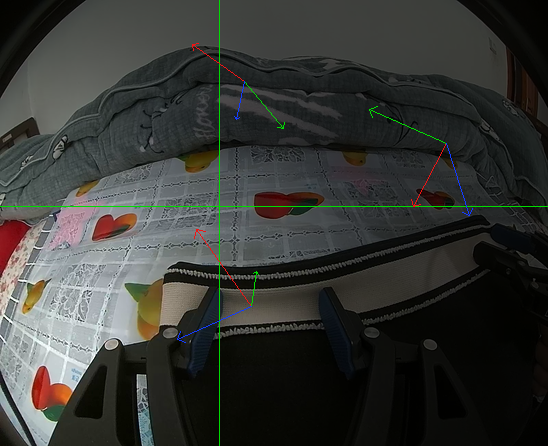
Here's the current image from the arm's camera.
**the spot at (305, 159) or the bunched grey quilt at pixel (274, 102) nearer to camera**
the bunched grey quilt at pixel (274, 102)

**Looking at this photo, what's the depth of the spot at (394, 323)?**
~0.101 m

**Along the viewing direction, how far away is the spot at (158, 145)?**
~0.290 m

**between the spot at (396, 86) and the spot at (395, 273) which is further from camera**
the spot at (396, 86)

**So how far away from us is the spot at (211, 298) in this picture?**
~0.100 m

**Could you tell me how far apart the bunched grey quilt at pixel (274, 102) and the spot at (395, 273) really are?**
~0.257 m

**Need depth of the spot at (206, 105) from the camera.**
~0.248 m

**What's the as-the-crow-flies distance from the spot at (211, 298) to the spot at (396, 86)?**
~0.403 m

